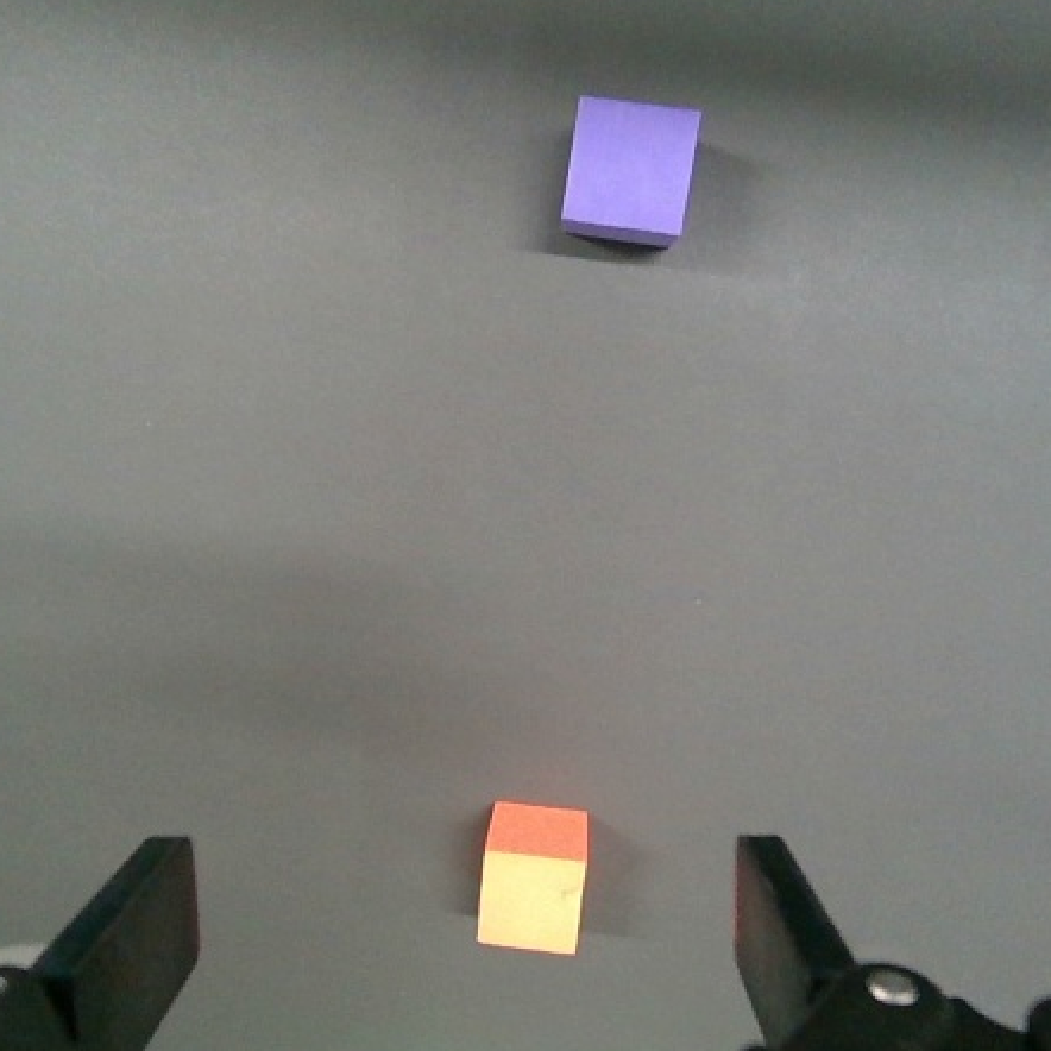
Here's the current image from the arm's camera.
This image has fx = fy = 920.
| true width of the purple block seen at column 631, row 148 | 5.9cm |
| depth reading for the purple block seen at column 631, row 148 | 45.7cm |
